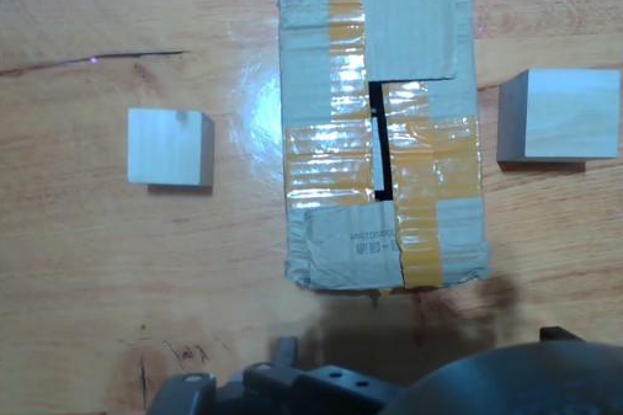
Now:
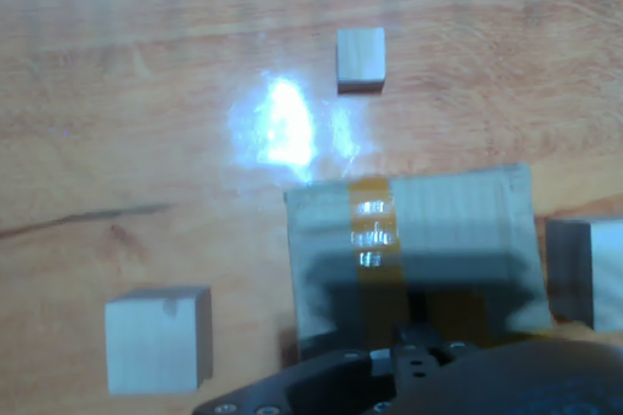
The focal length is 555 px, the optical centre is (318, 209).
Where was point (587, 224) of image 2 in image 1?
[527, 70]
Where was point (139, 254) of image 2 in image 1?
[157, 90]
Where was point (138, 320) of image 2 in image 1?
[154, 126]
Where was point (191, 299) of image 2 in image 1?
[199, 112]
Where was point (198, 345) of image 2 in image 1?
[202, 153]
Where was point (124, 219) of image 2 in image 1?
[146, 60]
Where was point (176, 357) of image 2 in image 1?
[183, 159]
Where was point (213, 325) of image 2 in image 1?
[214, 155]
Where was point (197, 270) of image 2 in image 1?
[204, 107]
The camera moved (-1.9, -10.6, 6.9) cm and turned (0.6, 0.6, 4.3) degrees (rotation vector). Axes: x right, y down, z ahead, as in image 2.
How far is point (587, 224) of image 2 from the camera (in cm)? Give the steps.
In image 1: (527, 70)
Lens distortion: small
Corrected for the turn = (527, 70) rotated by (-0.6, -0.6, -4.3) degrees = (509, 62)
Parallax in y = 62 - 224 = -162 px
Pixels from centre = 62 - 209 = -147 px
Depth = (focal length * move down - pixels from centre * move ahead) / parallax = (555 * (-10.6) - (-147) * 6.9) / (-162) = (-5883 - (-1014.3)) / (-162) = -4868.7 / (-162) = 30.1 cm
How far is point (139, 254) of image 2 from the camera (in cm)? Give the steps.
In image 1: (157, 90)
Lens distortion: small
Corrected for the turn = (157, 90) rotated by (-0.6, -0.6, -4.3) degrees = (143, 108)
Parallax in y = 108 - 254 = -146 px
Pixels from centre = 108 - 209 = -101 px
Depth = (focal length * move down - pixels from centre * move ahead) / parallax = (555 * (-10.6) - (-101) * 6.9) / (-146) = (-5883 - (-696.9)) / (-146) = -5186.1 / (-146) = 35.5 cm
